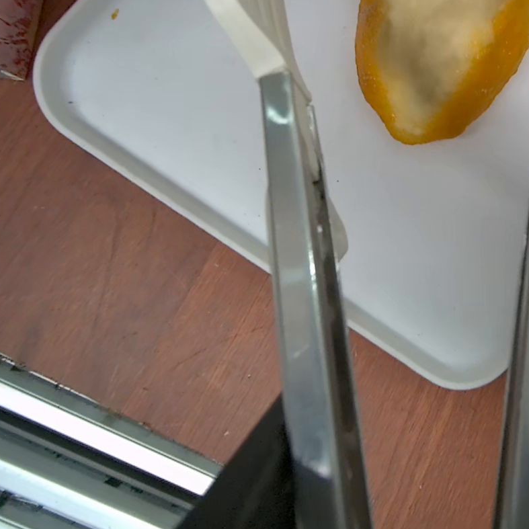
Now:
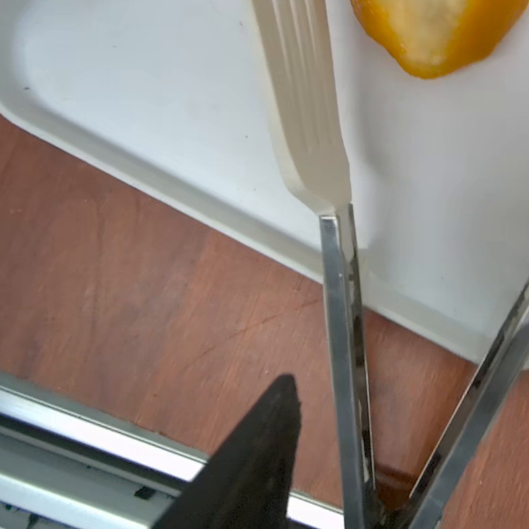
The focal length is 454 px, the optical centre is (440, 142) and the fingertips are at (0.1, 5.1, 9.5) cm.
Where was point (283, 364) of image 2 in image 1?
[266, 370]
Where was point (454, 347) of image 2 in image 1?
[413, 365]
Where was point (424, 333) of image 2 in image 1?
[390, 351]
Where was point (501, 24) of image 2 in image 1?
[471, 114]
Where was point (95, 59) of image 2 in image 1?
[137, 86]
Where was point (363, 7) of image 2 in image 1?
[367, 80]
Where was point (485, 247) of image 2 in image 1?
[443, 286]
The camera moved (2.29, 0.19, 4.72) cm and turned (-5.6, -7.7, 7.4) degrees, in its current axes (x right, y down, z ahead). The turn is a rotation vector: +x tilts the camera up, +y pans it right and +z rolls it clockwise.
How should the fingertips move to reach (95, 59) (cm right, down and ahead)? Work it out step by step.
Same point in image 1: (137, 86)
Lens distortion: small
Without the rotation = (137, 86) rotated by (5.6, 7.7, -7.4) degrees = (208, 80)
Shift in x = 208 - 95 = 113 px
Pixels from centre = 208 - 440 = -232 px
Depth = (focal length × move right - pixels from centre × move ahead) / shift = (454 × 2.29 - (-232) × 4.72) / 113 = (1039.66 - (-1095.04)) / 113 = 2134.7 / 113 = 18.9 cm
Right of the camera ≈ -14.4 cm
Down from the camera ≈ -3.2 cm
Offset = (right, down, depth) - fingertips = (-14.4, -3.2, 18.9) - (0.1, 5.1, 9.5) = (-14.5, -8.3, 9.4) cm
Would the fingertips close on that exact spot? no
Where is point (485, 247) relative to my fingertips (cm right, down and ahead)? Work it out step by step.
Same point in image 1: (443, 286)
Lens distortion: small
Without the rotation = (443, 286) rotated by (5.6, 7.7, -7.4) degrees = (519, 235)
Shift in x = 519 - 485 = 34 px
Pixels from centre = 519 - 440 = 79 px
Depth = (focal length × move right - pixels from centre × move ahead) / shift = (454 × 2.29 - 79 × 4.72) / 34 = (1039.66 - 372.88) / 34 = 666.78 / 34 = 19.6 cm
Right of the camera ≈ 1.9 cm
Down from the camera ≈ 4.2 cm
Offset = (right, down, depth) - fingertips = (1.9, 4.2, 19.6) - (0.1, 5.1, 9.5) = (1.8, -0.9, 10.1) cm
Would the fingertips close on that exact spot? no
